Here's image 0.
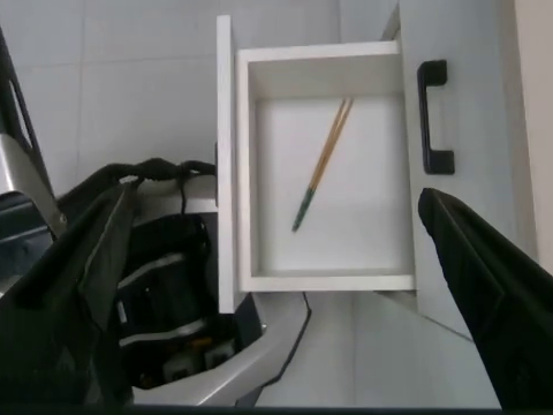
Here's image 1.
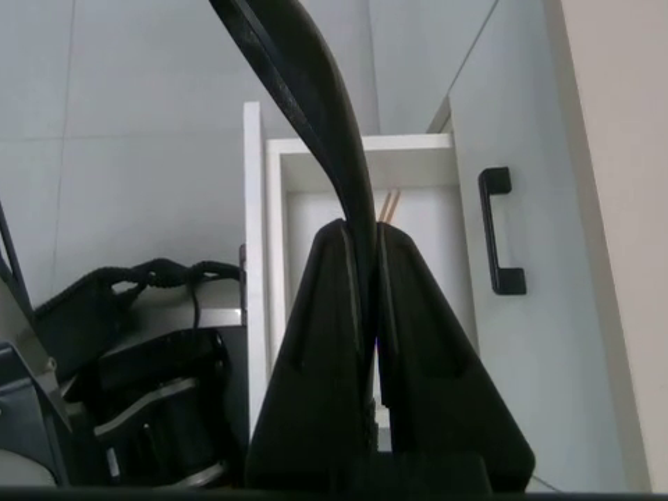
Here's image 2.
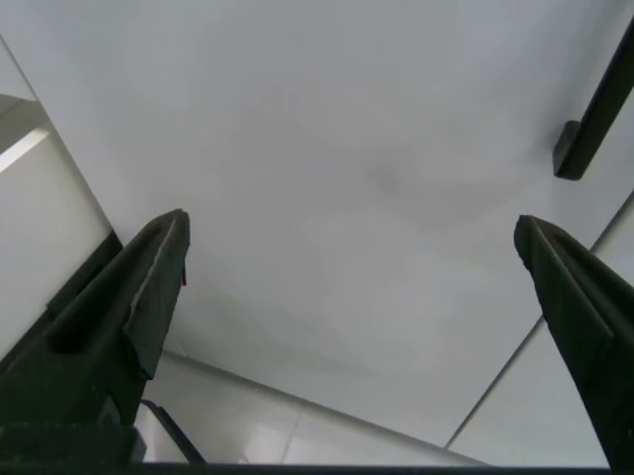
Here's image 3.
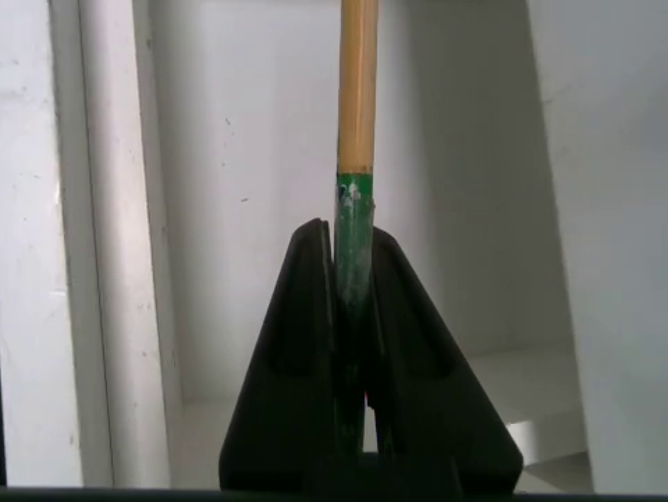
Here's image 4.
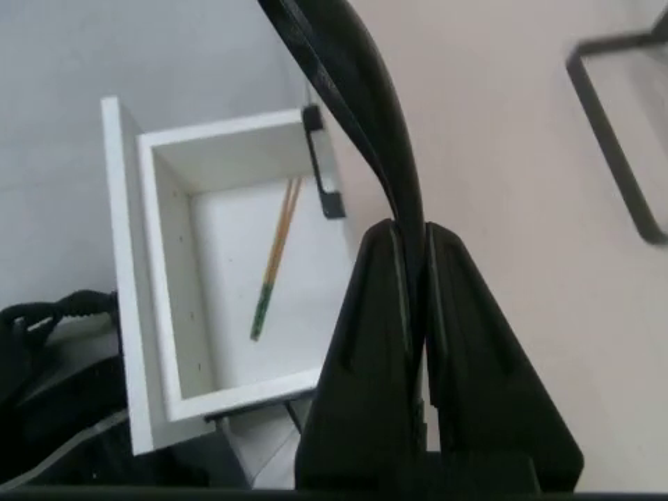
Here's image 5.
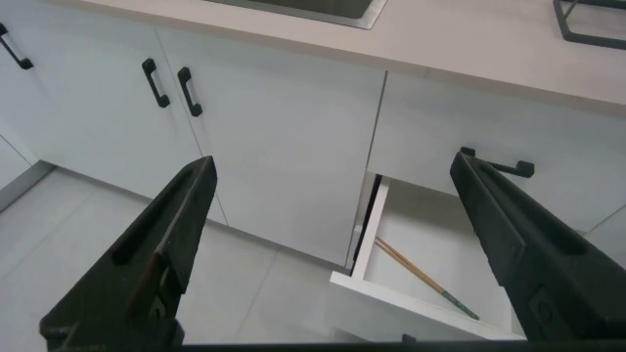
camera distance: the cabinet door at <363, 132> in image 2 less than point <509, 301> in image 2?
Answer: yes
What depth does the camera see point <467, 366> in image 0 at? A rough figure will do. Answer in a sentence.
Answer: It's about 33 cm away.
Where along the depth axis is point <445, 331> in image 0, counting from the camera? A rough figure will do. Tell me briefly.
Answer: About 38 cm.
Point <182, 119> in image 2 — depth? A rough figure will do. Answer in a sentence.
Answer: It's roughly 30 cm from the lens.
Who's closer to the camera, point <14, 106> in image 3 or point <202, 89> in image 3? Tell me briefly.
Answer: Looks like point <14, 106> in image 3.
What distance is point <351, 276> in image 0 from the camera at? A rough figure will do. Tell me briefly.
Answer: Looks like 51 cm.
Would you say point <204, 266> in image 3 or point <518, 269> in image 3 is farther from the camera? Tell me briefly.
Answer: point <518, 269> in image 3
